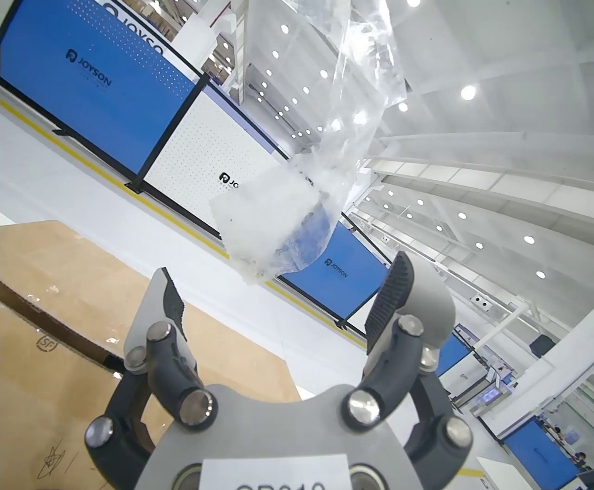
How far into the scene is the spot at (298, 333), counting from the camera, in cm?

Approx. 207.5 cm.

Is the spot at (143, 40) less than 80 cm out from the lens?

Nope.

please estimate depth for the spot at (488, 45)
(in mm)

Approx. 5048 mm.

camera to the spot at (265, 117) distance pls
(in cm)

Approx. 1193.4 cm.

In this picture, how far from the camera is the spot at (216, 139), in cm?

Approx. 199.1 cm.

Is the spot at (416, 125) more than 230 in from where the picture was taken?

Yep.

